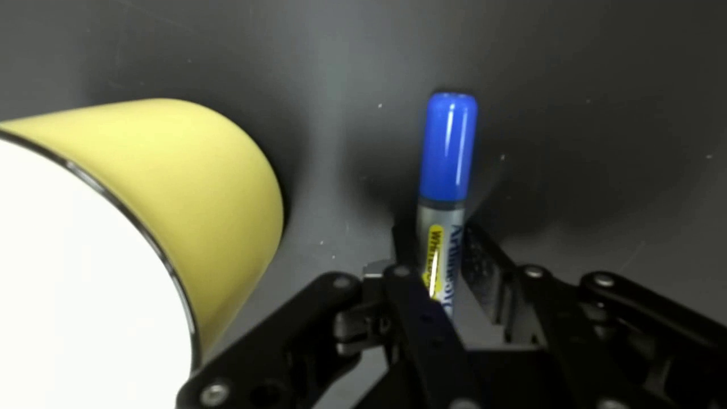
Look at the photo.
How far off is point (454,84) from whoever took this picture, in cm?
~15 cm

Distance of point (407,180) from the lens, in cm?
~17 cm

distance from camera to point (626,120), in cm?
~15 cm

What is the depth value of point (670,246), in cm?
~16 cm

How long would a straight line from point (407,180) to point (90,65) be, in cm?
~13 cm

